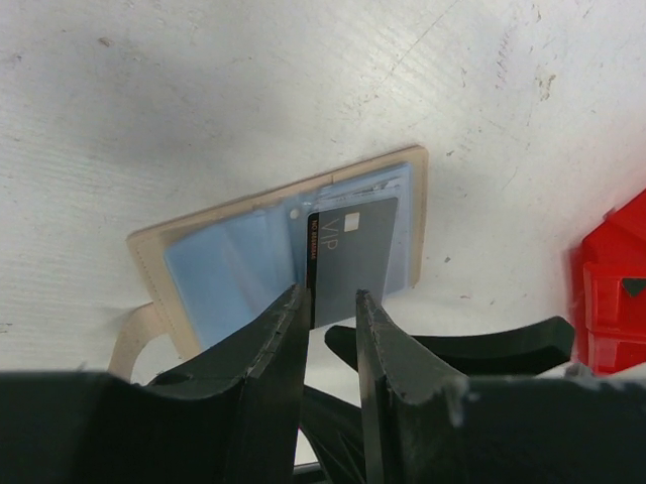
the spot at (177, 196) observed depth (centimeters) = 19.8
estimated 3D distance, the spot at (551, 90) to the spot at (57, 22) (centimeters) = 25.7
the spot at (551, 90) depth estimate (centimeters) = 26.2
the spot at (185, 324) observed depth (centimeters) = 23.7
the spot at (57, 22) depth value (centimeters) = 14.8
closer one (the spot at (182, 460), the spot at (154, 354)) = spot at (182, 460)
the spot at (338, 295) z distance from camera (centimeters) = 26.6
